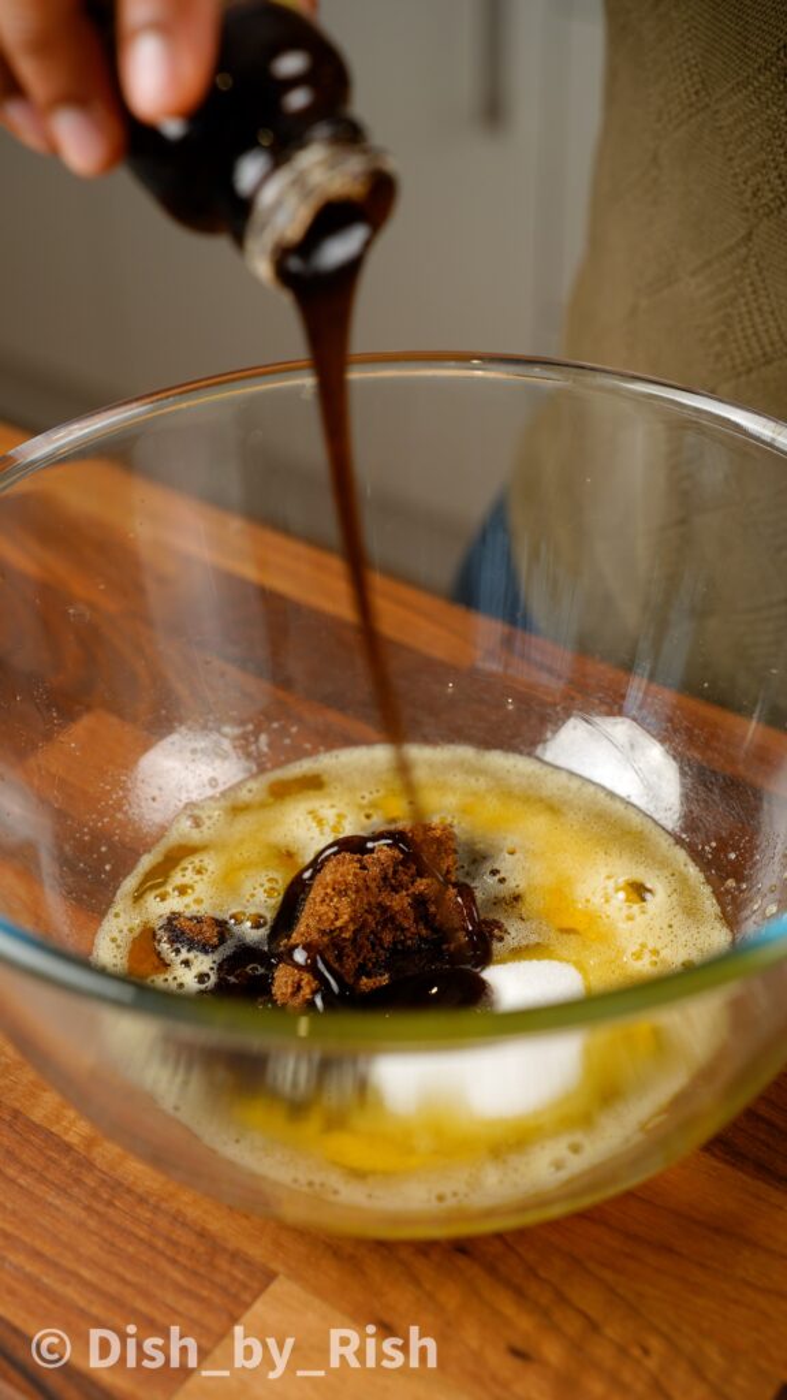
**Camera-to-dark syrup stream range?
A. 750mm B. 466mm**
B

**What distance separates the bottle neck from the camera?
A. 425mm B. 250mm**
A

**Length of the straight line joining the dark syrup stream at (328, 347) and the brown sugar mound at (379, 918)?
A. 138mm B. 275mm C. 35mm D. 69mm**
A

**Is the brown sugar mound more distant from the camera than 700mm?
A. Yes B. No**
B

